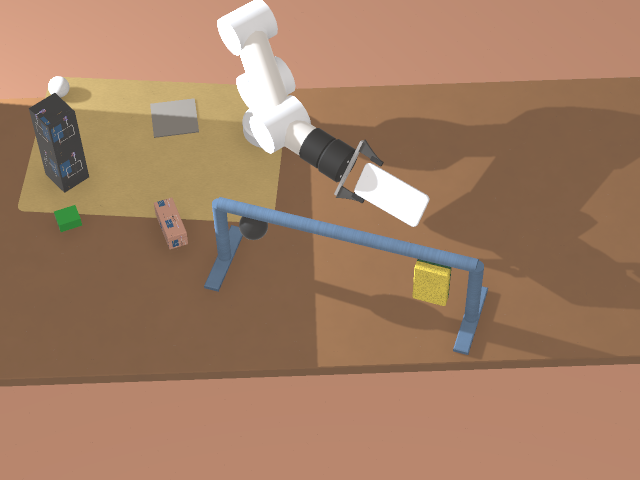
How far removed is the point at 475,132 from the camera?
10.472 ft

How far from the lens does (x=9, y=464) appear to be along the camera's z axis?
3.468 meters

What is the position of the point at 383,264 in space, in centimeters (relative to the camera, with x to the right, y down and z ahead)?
(12.8, 4.9, 298.3)

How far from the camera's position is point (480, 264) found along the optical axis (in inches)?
108.45

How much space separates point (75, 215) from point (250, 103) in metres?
0.429

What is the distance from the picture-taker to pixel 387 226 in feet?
9.978

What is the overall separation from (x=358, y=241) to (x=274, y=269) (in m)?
0.260

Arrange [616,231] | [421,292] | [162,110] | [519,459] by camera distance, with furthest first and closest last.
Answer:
[519,459] > [162,110] > [616,231] > [421,292]

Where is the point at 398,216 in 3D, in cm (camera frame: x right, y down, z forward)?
(15.3, -4.6, 288.6)

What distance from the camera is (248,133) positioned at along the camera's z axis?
3.159 metres

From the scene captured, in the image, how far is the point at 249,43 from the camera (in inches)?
117.09

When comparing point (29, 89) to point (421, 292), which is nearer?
point (421, 292)

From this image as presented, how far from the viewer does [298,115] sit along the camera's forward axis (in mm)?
2927

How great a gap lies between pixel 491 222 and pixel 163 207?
0.672m

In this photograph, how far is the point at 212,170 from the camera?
313.9 centimetres

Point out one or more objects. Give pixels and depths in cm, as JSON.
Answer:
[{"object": "box", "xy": [171, 223], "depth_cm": 300.3}, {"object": "sponge", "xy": [431, 282], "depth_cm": 279.7}]

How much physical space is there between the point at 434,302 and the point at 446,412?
2.465 ft

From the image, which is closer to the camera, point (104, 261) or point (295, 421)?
point (104, 261)
